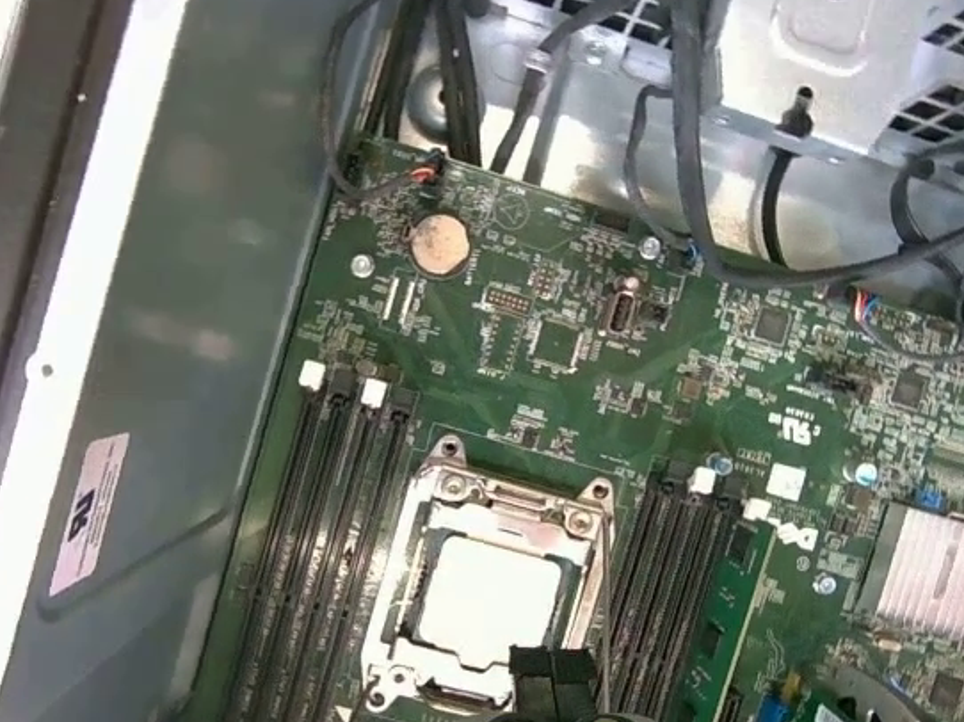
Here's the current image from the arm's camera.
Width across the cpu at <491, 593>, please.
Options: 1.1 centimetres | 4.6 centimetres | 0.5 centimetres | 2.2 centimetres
4.6 centimetres
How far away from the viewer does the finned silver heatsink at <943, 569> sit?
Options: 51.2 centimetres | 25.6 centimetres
25.6 centimetres
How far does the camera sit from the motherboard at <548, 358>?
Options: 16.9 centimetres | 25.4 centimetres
25.4 centimetres
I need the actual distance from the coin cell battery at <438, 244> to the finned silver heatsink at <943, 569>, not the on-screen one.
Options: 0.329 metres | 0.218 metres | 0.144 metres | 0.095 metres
0.218 metres
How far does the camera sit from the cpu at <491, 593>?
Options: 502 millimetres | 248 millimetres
248 millimetres
